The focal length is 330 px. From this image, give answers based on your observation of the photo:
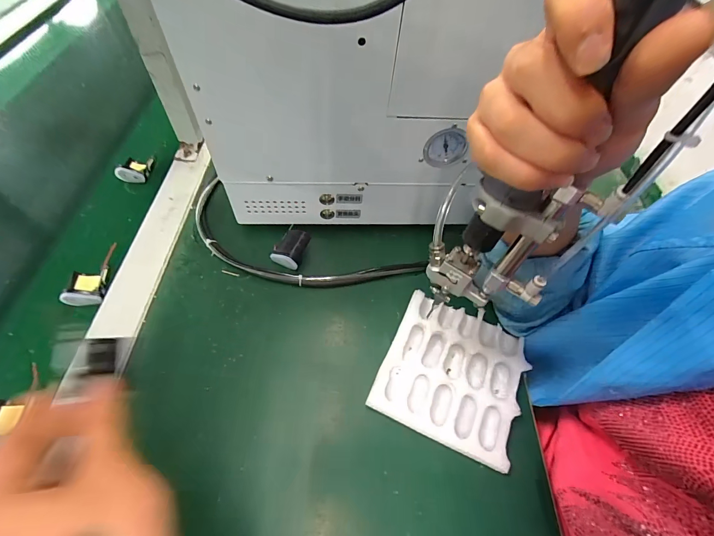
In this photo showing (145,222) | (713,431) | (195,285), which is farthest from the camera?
(145,222)

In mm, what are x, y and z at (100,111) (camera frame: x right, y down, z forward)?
(-540, -329, 699)

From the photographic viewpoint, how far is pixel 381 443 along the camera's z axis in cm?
29.9

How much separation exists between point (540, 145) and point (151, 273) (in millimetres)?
407

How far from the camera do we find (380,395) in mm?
316

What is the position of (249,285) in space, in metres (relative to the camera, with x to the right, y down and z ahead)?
(-0.123, 0.020, 0.383)

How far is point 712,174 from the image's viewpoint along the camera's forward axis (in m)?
0.25

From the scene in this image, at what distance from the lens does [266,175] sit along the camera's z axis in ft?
1.15

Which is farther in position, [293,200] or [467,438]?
[293,200]

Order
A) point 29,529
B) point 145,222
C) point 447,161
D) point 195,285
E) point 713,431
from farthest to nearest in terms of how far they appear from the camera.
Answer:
point 145,222
point 195,285
point 447,161
point 713,431
point 29,529

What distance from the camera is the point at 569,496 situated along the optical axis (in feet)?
0.79

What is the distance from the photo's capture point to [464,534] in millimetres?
268

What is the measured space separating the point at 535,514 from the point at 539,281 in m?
0.20

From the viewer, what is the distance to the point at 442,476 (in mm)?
287

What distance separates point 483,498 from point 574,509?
0.230ft

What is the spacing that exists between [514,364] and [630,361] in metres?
0.11

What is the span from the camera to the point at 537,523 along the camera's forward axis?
10.66 inches

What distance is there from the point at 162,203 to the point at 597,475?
21.48 inches

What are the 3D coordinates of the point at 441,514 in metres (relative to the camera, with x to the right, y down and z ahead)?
(0.069, 0.203, 0.275)

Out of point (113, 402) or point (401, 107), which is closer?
point (113, 402)

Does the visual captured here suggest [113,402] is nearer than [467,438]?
Yes

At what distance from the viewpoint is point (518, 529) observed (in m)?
0.27

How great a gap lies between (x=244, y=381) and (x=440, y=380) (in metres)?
0.19
